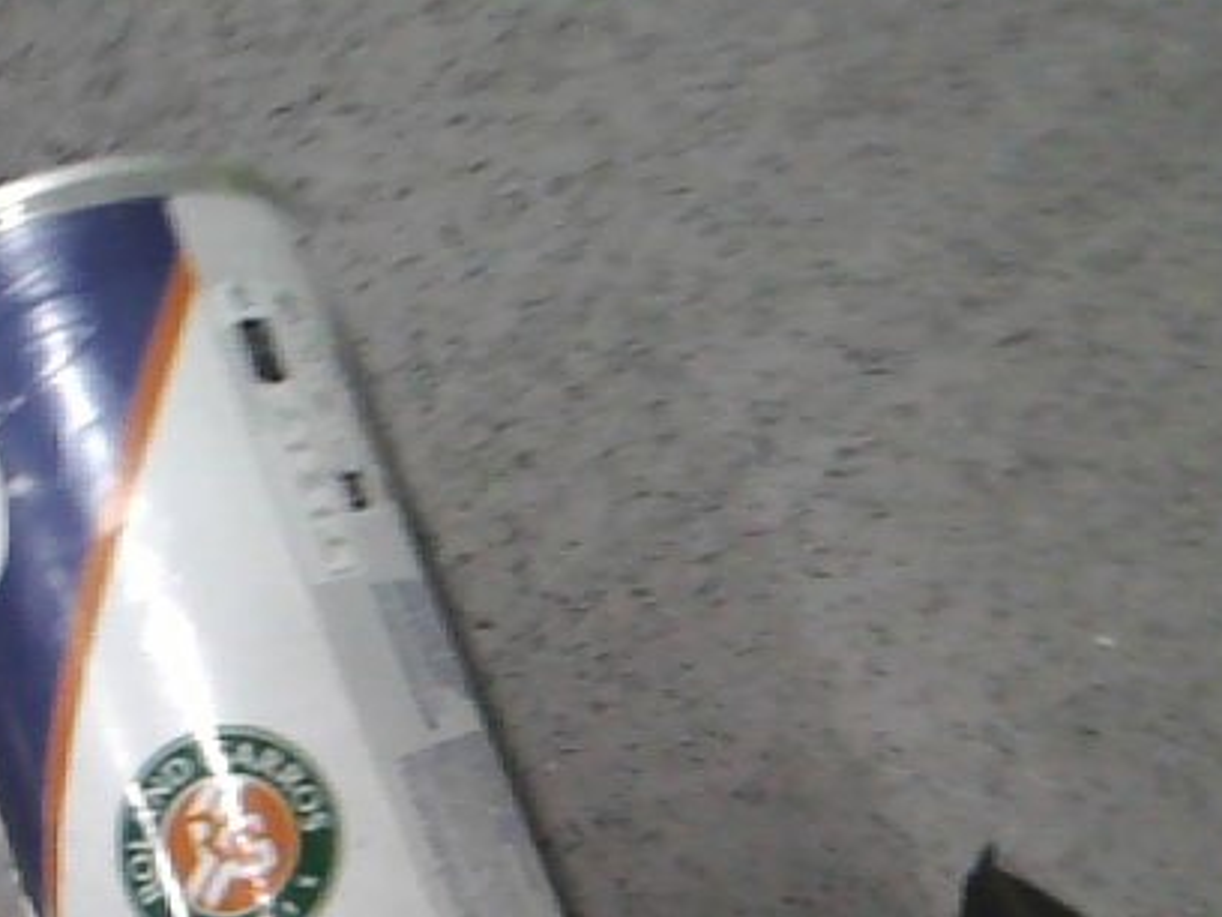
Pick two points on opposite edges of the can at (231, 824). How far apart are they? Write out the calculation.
Physical size ≈ 6.8 cm
Opposite edges: (35, 904), (482, 723)
Size in the image = √((482 - 35)² + (904 - 723)²) = 482 px
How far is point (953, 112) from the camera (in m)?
0.324
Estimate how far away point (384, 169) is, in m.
0.297
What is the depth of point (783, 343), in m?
0.305
